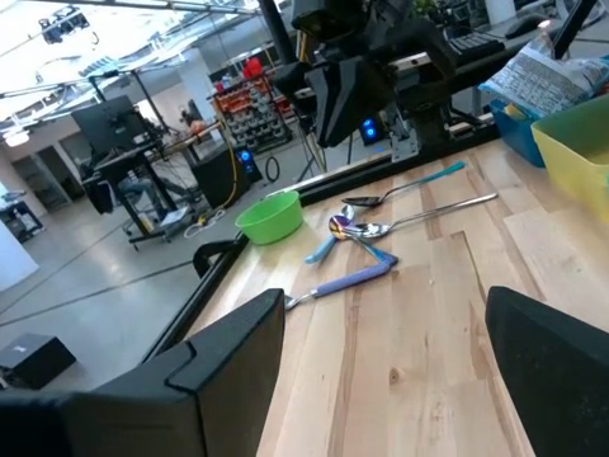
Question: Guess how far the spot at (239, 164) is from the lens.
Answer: 4713mm.

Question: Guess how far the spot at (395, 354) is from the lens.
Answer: 337mm.

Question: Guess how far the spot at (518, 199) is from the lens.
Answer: 471mm.

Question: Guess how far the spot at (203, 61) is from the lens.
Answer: 5105mm.

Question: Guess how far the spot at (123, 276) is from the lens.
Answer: 4130mm.

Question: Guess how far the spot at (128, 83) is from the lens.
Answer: 5170mm.

